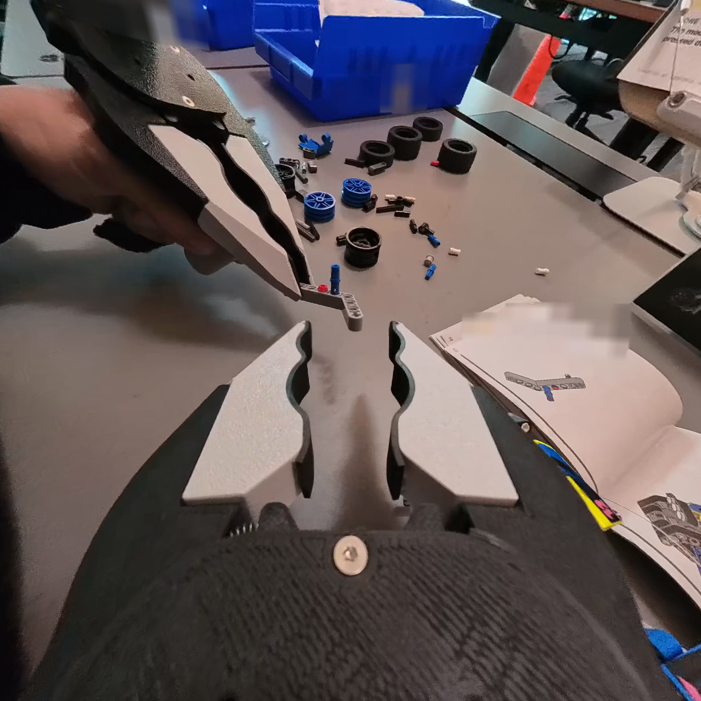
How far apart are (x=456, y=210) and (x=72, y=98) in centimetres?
31.3

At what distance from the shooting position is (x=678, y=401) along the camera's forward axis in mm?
188

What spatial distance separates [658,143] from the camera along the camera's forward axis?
1705mm

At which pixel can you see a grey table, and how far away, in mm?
[493, 212], 328 mm

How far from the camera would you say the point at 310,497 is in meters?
0.155

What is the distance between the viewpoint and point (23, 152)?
150 mm

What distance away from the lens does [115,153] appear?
0.132 metres

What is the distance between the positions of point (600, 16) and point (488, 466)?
2.021 metres

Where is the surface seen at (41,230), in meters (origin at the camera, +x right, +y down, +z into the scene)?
(-0.257, -0.100, 0.245)

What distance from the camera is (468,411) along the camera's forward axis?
3.28 inches

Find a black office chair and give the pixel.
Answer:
(584, 81)

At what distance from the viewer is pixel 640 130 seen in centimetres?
58.1

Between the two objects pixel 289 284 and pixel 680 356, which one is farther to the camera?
pixel 680 356

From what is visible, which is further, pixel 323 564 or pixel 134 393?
pixel 134 393

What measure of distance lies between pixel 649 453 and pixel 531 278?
0.159m

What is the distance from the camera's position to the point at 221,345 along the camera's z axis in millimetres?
202

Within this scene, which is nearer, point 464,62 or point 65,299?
point 65,299

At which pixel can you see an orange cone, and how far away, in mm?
[536, 70], 2241 mm

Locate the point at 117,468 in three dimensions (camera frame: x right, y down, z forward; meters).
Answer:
(-0.123, 0.062, 0.155)

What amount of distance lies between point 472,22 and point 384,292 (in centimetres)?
44.7
